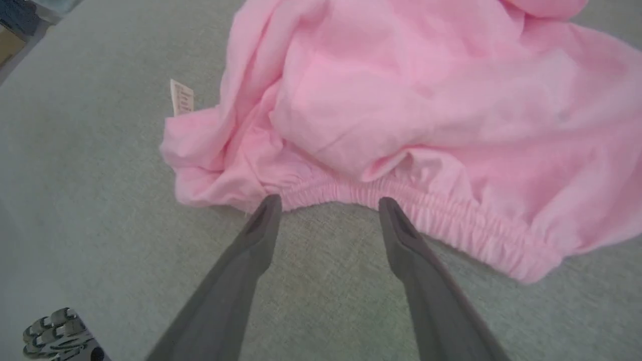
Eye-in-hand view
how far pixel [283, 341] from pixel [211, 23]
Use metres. 0.252
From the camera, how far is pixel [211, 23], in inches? 8.5
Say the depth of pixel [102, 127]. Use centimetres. 20.3
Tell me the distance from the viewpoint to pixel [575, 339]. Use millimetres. 102
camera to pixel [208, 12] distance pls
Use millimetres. 223
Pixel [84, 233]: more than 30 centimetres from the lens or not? Nope
